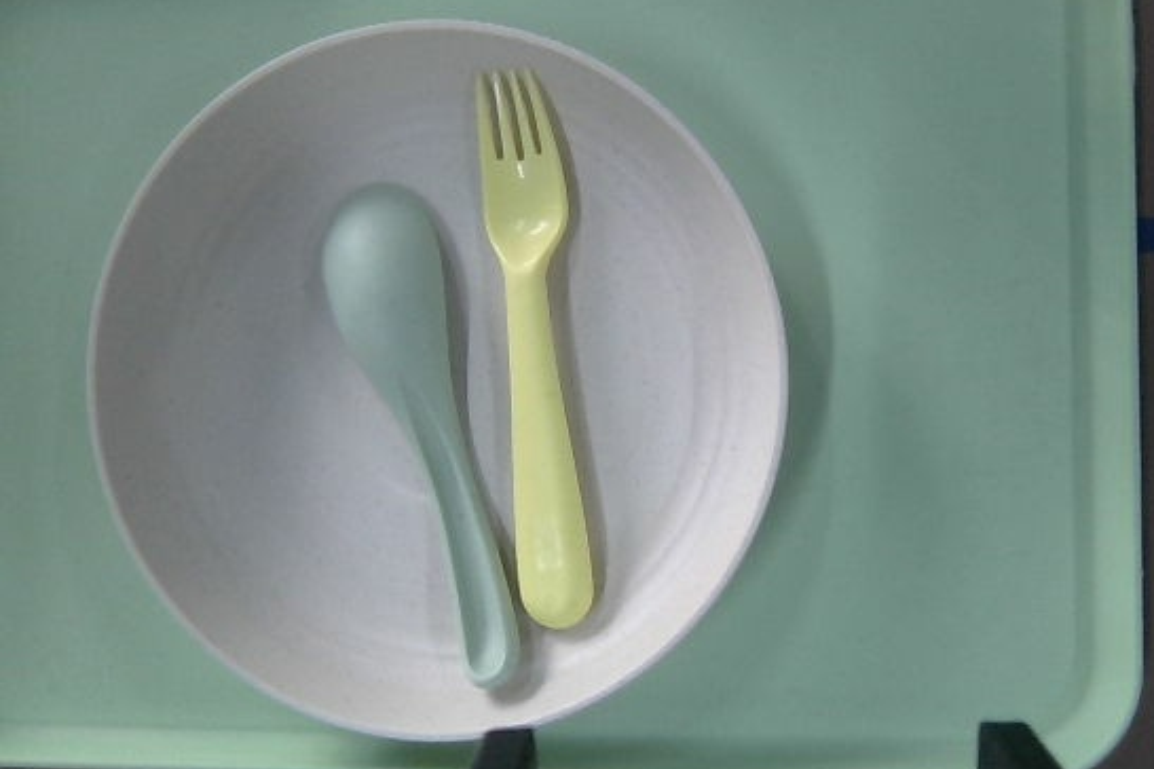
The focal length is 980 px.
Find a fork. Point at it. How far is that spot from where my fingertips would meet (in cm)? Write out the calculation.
Where the fingertips would meet: pixel (753, 768), depth ≈ 16.0 cm
Fork: pixel (518, 148), depth ≈ 28.7 cm
Forward = object depth − fingertip depth = 28.7 − 16.0 = 12.7 cm
Right of the fingertips ≈ -5.9 cm
Down from the fingertips ≈ -13.6 cm
Distance = √(forward² + right² + down²) = √(12.7² + (-5.9)² + (-13.6)²) = 19.5 cm
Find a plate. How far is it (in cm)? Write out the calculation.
Position in the image: (265, 486)
Edges: (437, 22), (437, 738)
Apparent size = 738 − 22 = 716 px
Real size ≈ 19.8 cm
Distance from the camera = focal length × real size ÷ apparent size = 980 × 19.8 ÷ 716 = 27.1 cm
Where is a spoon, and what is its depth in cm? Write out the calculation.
Position in the image: (383, 252)
Edges: (363, 189), (488, 687)
Apparent size = √((488 − 363)² + (687 − 189)²) = 513 px
Real size ≈ 15.0 cm
Distance from the camera = focal length × real size ÷ apparent size = 980 × 15.0 ÷ 513 = 28.7 cm
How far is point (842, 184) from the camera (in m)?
0.290
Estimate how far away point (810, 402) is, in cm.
29.1
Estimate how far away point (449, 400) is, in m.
0.291
